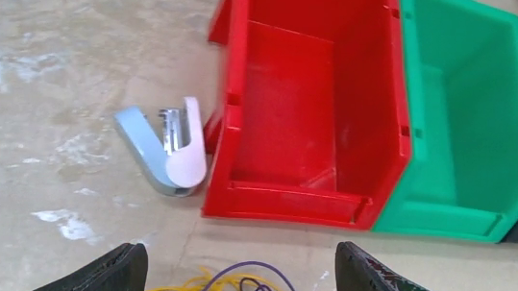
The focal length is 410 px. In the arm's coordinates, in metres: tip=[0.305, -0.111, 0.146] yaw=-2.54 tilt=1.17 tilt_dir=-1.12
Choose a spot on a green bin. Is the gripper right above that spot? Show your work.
Green bin: pixel (471, 183)
Going straight down, the gripper lands at: (176, 281)
Offset right in the image ≈ 0.239 m
Offset up in the image ≈ 0.087 m
Image right, in the arm's axes = (cos(yaw), sin(yaw)) = (cos(-2.54), sin(-2.54)) = (-0.824, -0.566)
Image up, in the arm's axes = (-sin(yaw), cos(yaw)) = (0.566, -0.824)
Move = offset right × image right + offset up × image up = 0.239 × (-0.824, -0.566) + 0.087 × (0.566, -0.824) = (-0.148, -0.207) m
Target = tip + move = (0.305, -0.111) + (-0.148, -0.207) = (0.157, -0.318) m
Length of the move = √((-0.148)² + (-0.207)²) = 0.254 m
Lined up (within 0.02 m)? 0.254 ≥ 0.02, so no
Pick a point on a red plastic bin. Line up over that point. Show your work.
Red plastic bin: pixel (307, 131)
Going straight down, the gripper lands at: (176, 281)
Offset right in the image ≈ 0.094 m
Offset up in the image ≈ 0.119 m
Image right, in the arm's axes = (cos(yaw), sin(yaw)) = (cos(-2.54), sin(-2.54)) = (-0.824, -0.566)
Image up, in the arm's axes = (-sin(yaw), cos(yaw)) = (0.566, -0.824)
Move = offset right × image right + offset up × image up = 0.094 × (-0.824, -0.566) + 0.119 × (0.566, -0.824) = (-0.010, -0.151) m
Target = tip + move = (0.305, -0.111) + (-0.010, -0.151) = (0.295, -0.262) m
Length of the move = √((-0.010)² + (-0.151)²) = 0.151 m
Already lined up (within 0.02 m)? 0.151 ≥ 0.02, so no
